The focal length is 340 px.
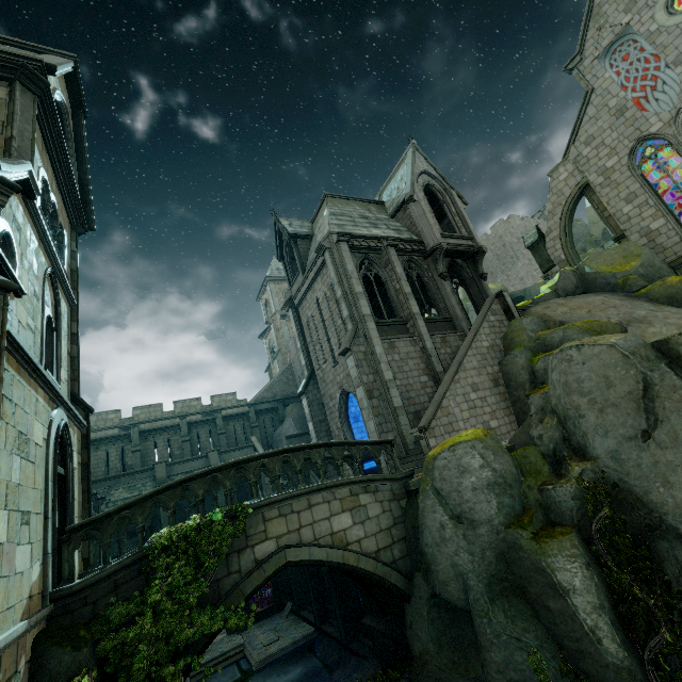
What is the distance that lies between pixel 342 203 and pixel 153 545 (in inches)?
878

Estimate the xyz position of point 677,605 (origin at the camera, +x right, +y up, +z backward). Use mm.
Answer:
(6774, -5336, -6871)

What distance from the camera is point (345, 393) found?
19.6 metres

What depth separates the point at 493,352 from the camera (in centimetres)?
1666

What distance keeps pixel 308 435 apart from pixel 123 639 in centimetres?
2292

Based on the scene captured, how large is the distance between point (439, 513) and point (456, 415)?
5.36m

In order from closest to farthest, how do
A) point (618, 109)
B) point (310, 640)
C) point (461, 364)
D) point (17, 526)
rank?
1. point (17, 526)
2. point (461, 364)
3. point (310, 640)
4. point (618, 109)

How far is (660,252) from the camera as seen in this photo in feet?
61.6

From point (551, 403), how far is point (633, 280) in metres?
12.0

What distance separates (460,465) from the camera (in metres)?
9.30

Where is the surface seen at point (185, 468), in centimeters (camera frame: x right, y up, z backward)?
(-1124, -923, -2472)

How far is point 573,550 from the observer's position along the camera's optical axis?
738 centimetres

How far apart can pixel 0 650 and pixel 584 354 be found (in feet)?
40.2

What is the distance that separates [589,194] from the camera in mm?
21672

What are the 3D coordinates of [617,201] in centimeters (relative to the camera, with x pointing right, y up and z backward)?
(1643, 826, -2027)

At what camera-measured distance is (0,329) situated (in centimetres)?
532

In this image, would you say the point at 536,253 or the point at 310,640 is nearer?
the point at 310,640

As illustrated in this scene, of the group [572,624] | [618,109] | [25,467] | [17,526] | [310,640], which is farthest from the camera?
[618,109]

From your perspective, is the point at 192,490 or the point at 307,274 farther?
the point at 307,274

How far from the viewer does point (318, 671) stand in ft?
47.5

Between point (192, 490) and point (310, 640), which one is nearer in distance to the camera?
point (192, 490)

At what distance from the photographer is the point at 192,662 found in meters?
6.77

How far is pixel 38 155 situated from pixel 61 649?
12.3m
